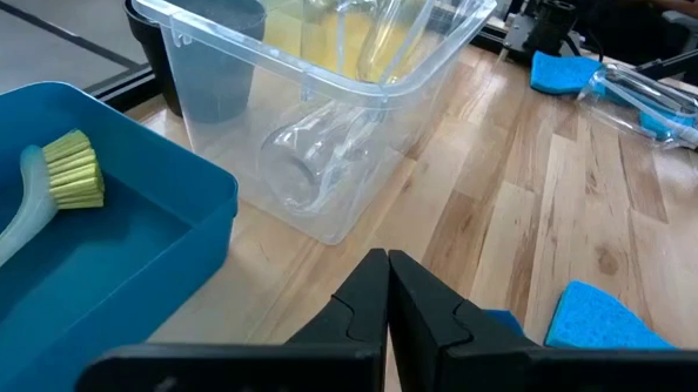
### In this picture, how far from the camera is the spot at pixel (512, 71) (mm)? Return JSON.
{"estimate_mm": 618}

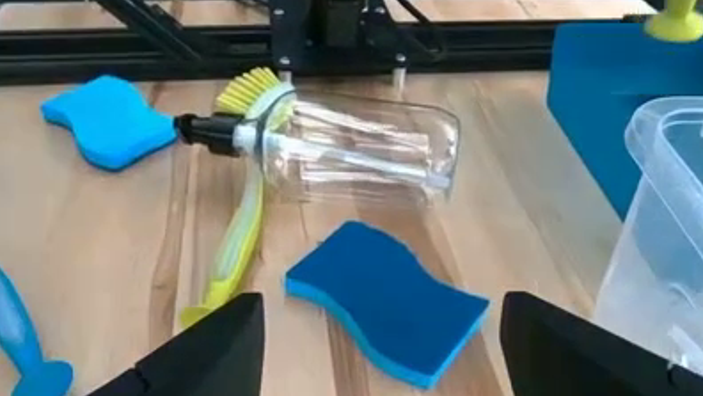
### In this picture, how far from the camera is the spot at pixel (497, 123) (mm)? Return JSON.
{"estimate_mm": 503}

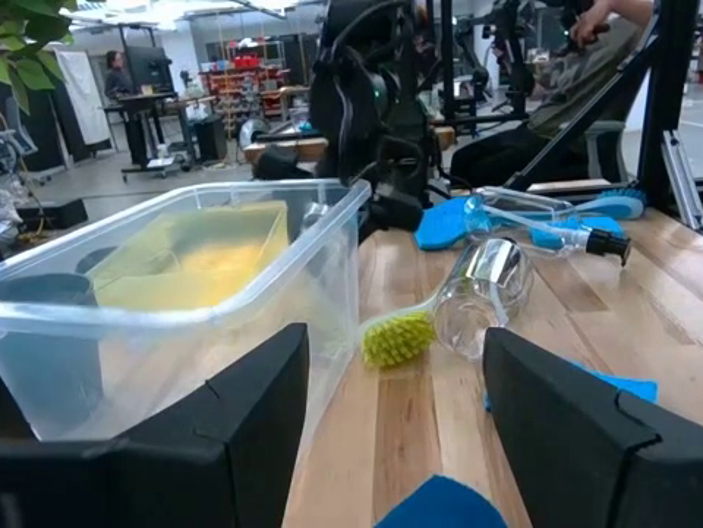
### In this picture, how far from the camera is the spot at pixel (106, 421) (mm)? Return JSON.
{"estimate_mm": 248}

